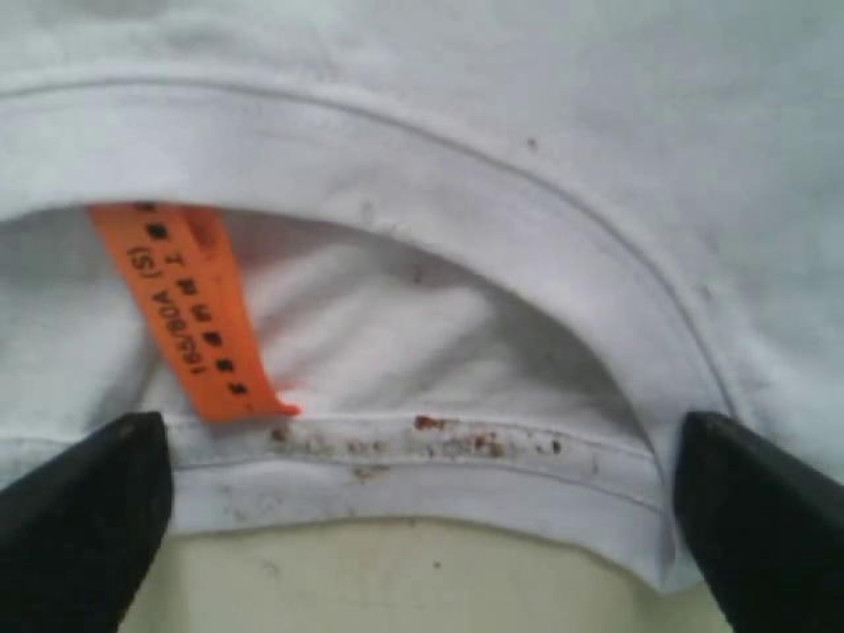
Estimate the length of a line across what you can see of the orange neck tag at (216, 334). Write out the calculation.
True size ≈ 4.0 cm
Edge pixels: (148, 204), (259, 417)
Apparent size = √((259 − 148)² + (417 − 204)²) = 240 px
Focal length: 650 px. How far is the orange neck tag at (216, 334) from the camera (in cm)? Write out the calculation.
Depth = focal length × true size / apparent size = 650 × 4.0 / 240 = 10.8 cm
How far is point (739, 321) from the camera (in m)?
0.116
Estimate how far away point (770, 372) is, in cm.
11.8
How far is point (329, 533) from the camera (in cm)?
13.1
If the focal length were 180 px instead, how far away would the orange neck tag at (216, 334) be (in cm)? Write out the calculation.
Depth = focal length × true size / apparent size = 180 × 4.0 / 240 = 3.0 cm
